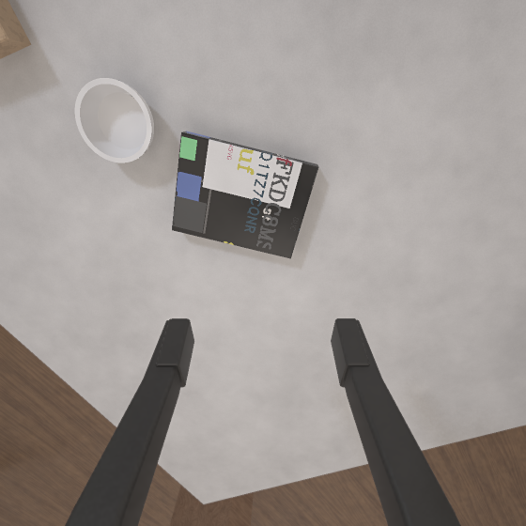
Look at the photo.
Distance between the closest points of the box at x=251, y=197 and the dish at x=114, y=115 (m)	0.02 metres
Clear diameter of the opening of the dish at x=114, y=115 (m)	0.05 metres
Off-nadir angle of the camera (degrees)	27°
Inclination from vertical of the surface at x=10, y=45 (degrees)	0°
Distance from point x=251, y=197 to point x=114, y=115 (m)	0.11 metres
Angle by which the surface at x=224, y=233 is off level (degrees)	0°
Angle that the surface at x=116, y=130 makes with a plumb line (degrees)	90°
